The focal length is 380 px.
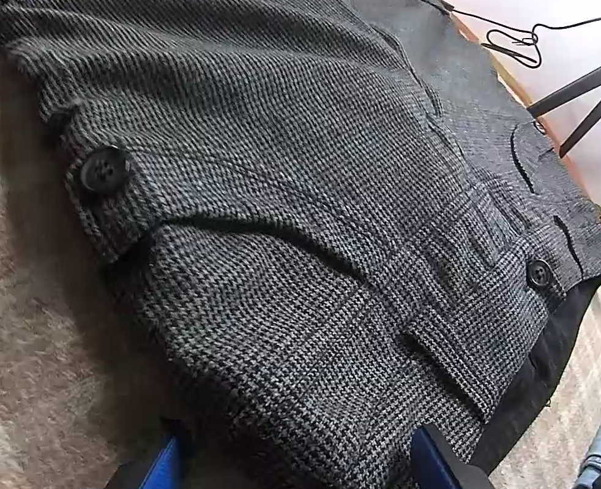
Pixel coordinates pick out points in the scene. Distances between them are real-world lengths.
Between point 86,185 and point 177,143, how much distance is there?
0.124 feet

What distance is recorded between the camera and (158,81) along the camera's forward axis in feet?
0.445

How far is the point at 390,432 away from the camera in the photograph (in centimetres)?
10.6

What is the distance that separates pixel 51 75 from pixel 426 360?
0.189 meters

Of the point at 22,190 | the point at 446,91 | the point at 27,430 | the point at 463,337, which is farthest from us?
the point at 446,91

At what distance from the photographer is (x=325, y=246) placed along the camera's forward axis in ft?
0.466

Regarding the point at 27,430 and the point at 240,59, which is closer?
the point at 27,430

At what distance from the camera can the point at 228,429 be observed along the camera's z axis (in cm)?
9.1

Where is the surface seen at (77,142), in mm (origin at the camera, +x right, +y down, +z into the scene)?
(-73, -38, 108)

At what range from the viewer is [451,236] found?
0.170m

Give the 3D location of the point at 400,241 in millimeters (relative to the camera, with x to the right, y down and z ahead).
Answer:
(45, -2, 166)

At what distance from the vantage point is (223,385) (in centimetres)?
9.0

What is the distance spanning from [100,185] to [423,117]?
179 millimetres

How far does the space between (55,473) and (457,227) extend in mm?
196

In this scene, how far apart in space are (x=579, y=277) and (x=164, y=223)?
275 millimetres

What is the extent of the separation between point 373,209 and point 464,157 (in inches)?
3.45

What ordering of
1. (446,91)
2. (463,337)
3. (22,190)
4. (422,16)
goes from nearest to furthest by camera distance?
1. (22,190)
2. (463,337)
3. (446,91)
4. (422,16)

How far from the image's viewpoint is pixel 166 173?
0.115 m

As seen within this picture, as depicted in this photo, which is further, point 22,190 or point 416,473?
point 22,190

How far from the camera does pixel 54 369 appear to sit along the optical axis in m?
0.100

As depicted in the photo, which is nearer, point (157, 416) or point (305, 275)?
point (157, 416)

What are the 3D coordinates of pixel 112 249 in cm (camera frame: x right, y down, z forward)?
(-5.3, -0.1, 9.8)

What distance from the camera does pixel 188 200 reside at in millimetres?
112
